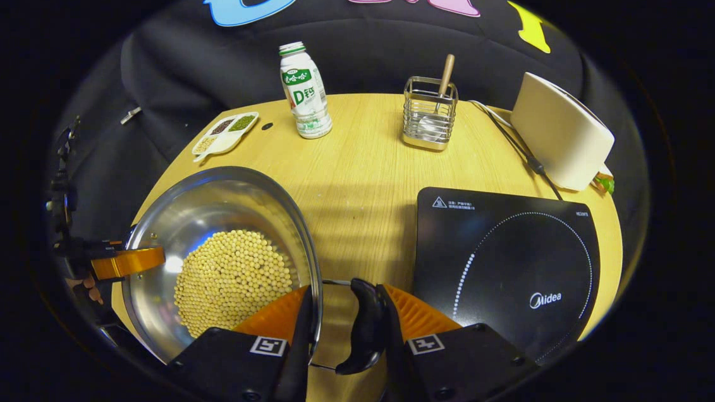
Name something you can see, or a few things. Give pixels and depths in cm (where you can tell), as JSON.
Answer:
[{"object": "wire holder", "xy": [428, 113]}, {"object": "white drink bottle", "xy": [304, 91], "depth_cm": 26.7}, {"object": "pot", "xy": [223, 252], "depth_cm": 19.9}, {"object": "black induction cooktop", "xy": [507, 265], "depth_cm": 13.7}, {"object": "white toaster", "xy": [561, 132]}]

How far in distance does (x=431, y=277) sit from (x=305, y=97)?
0.319m

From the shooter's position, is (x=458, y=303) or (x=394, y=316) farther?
(x=458, y=303)

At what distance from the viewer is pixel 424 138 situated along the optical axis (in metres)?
0.295

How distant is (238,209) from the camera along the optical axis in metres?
0.204

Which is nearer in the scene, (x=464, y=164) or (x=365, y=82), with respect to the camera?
(x=464, y=164)

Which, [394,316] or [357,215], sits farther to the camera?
[357,215]

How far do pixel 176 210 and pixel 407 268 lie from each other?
0.955ft

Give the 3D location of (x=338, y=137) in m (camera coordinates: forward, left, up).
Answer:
(0.351, 0.033, 0.130)

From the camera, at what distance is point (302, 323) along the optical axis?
3.24 inches

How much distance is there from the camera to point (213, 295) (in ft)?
0.545

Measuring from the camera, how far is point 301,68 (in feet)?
0.774

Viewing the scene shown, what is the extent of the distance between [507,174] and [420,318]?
0.989ft

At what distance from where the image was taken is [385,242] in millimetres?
220

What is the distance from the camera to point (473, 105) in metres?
0.415

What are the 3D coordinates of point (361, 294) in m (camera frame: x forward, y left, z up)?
(0.112, -0.003, -0.065)

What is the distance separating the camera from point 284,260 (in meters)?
0.190

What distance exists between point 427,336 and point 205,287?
0.242 metres
